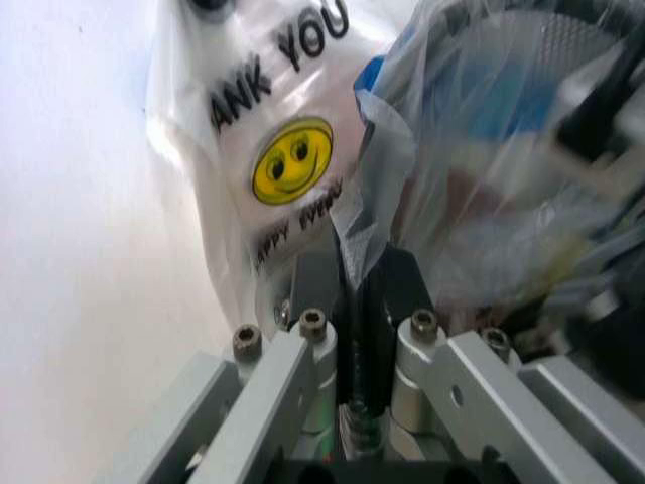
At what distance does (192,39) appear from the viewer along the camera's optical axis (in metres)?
0.34

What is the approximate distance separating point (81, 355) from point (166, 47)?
0.29m

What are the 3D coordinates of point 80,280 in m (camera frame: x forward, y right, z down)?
(0.370, -0.275, 0.030)

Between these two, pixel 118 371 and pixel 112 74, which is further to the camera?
pixel 118 371

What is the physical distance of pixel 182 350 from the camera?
1.419ft

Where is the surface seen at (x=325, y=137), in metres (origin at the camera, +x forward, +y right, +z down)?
(0.396, 0.006, -0.098)

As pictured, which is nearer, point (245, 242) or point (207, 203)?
point (207, 203)

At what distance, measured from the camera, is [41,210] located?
342mm

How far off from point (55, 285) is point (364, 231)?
1.318 ft

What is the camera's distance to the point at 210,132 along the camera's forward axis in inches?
12.23

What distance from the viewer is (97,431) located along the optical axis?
1.352 ft

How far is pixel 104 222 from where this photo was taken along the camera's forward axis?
0.37 meters

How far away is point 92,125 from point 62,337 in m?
0.19

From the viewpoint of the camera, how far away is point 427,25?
121mm

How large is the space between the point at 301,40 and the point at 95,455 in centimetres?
46.3

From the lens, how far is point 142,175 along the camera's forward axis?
372 mm
